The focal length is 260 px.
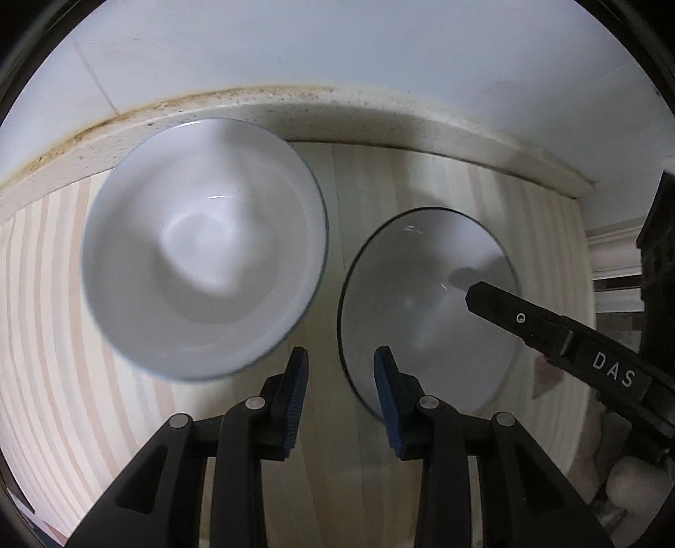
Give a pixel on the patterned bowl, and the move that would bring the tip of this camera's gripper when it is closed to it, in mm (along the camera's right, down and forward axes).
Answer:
[203,274], offset (-85, -40, 16)

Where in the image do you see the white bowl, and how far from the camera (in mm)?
(426, 308), 170 mm

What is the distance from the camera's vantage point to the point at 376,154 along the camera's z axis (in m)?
0.184

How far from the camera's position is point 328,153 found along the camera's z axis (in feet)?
0.573

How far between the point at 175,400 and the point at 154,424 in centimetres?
3.2

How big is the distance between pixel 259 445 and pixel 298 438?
11.0cm

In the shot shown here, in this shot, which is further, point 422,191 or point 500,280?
point 422,191

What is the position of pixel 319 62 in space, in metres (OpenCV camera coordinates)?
(-0.014, -0.150, 0.128)

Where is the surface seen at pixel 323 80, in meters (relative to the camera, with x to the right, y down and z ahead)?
(-0.011, -0.140, 0.139)

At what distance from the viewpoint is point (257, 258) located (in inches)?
6.05

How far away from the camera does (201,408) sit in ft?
0.467

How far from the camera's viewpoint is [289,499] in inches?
5.86

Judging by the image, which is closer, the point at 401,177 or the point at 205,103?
the point at 205,103

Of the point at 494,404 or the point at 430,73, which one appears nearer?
the point at 430,73

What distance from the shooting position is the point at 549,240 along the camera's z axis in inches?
9.25

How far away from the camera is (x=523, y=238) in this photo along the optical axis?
22.1cm

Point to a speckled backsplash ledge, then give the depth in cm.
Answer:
[295, 110], 16.2 cm

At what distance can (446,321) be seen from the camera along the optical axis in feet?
0.559

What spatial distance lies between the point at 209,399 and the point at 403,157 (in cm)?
23.2

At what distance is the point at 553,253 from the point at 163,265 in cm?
38.6
